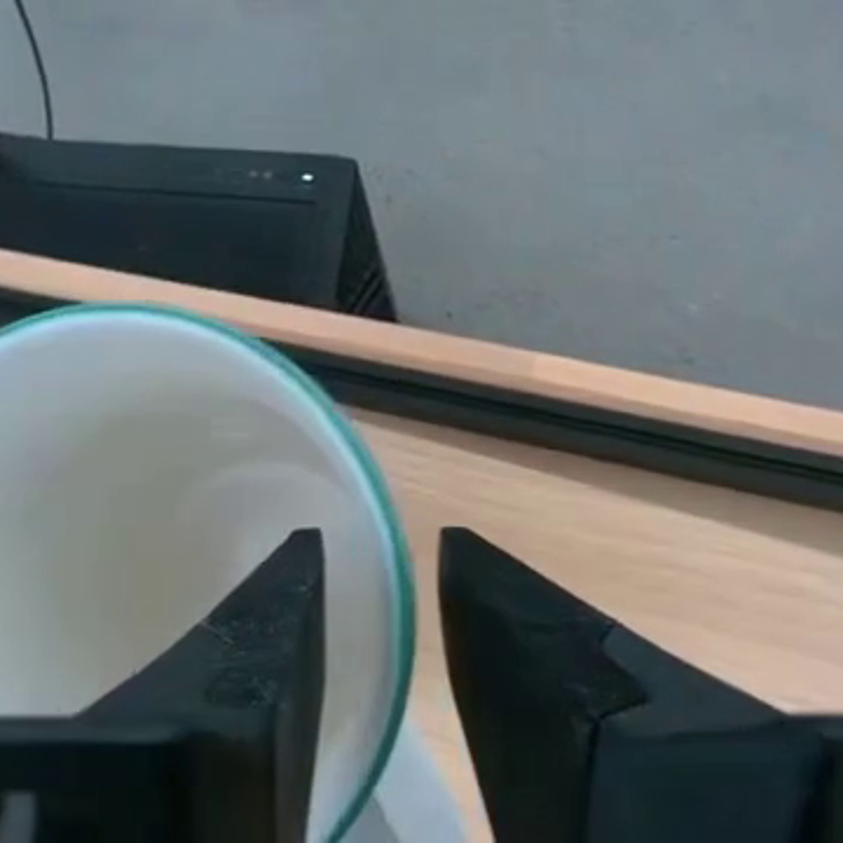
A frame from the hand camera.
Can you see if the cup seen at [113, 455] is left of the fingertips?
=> yep
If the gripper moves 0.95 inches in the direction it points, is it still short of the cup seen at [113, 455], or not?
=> yep
